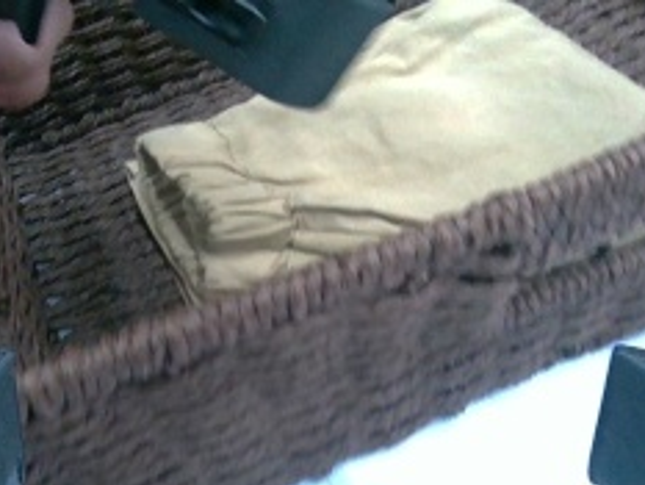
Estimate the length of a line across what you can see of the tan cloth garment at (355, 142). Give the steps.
Real size ≈ 22.2 cm
Edges: (149, 225), (586, 50)
Size in the image = √((586 - 149)² + (225 - 50)²) = 471 px
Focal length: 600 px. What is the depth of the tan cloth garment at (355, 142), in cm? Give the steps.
Distance = focal length · real size / size in the image = 600 · 22.2 / 471 = 28.3 cm
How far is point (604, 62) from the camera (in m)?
0.304
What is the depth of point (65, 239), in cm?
30.7
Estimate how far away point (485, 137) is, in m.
0.274
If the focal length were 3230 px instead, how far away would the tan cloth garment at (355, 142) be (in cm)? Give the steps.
Distance = focal length · real size / size in the image = 3230 · 22.2 / 471 = 152.2 cm
